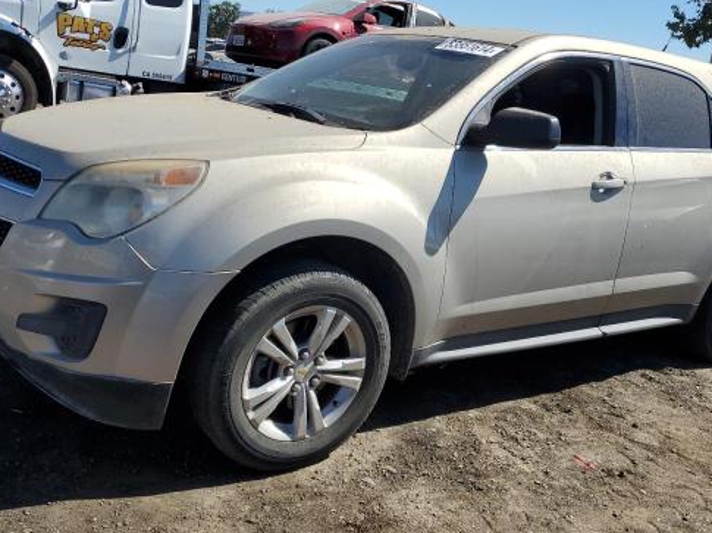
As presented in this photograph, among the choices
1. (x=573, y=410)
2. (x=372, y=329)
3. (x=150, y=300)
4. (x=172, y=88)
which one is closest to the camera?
(x=150, y=300)

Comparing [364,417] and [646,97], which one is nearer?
[364,417]

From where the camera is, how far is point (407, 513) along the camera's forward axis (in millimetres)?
3127

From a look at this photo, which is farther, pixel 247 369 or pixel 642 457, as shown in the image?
pixel 642 457

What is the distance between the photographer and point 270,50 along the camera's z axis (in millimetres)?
11950

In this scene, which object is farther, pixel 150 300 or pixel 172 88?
pixel 172 88

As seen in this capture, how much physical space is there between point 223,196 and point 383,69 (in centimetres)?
142

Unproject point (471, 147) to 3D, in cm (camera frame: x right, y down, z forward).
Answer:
(48, -50, 359)

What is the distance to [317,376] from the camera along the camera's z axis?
10.7 feet

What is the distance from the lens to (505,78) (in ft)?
12.4

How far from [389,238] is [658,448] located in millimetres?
1716

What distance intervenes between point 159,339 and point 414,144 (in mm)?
1270

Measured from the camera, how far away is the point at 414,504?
3190 millimetres

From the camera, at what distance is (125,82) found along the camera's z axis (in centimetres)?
956

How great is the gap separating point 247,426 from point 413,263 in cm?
88

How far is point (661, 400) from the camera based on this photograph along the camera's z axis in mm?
4553

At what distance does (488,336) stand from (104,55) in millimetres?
7768

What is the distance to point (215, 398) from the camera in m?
3.02

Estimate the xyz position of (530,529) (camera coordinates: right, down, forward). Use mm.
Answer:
(633, 951, 3134)

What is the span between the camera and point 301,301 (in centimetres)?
311

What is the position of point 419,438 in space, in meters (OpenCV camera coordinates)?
(0.27, 0.74, 3.72)

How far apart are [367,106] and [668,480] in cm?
206

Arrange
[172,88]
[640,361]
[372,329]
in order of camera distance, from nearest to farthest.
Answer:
[372,329]
[640,361]
[172,88]
